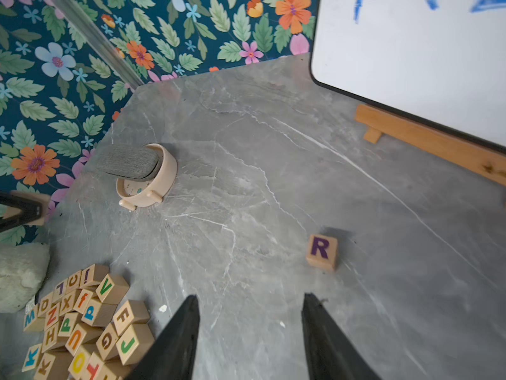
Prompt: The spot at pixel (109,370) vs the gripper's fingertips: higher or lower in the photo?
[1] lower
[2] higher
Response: 1

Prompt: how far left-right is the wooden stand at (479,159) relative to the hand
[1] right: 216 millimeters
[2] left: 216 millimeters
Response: 1

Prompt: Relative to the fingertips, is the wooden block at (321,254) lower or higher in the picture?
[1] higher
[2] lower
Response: 1

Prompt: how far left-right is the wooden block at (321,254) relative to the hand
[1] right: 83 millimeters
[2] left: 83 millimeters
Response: 1

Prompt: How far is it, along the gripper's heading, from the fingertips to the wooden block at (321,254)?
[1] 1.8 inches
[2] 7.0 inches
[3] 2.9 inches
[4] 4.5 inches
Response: 4

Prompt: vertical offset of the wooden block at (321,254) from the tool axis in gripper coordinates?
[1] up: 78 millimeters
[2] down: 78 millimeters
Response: 2

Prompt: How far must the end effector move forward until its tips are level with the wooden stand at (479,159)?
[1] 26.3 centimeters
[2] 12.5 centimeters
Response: 2

